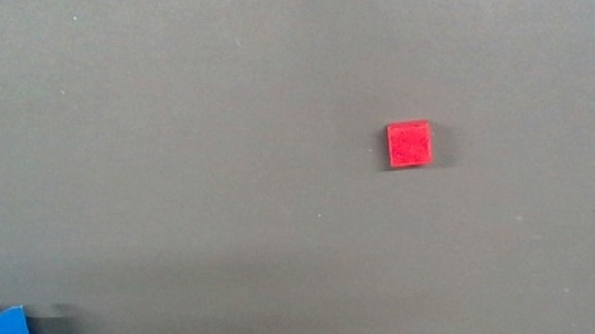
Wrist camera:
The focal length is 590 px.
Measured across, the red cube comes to 3.8 cm.
